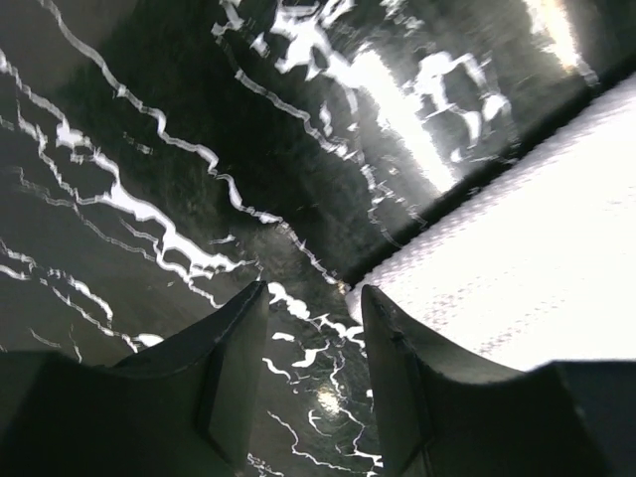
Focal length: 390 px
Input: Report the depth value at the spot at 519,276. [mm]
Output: 198 mm
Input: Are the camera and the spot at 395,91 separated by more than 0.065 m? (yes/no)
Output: Yes
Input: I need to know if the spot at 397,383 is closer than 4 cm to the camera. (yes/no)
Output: No
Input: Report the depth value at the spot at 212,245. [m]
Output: 0.177 m
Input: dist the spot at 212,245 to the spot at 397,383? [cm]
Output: 11.6 cm
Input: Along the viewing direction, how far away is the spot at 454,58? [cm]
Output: 14.9 cm
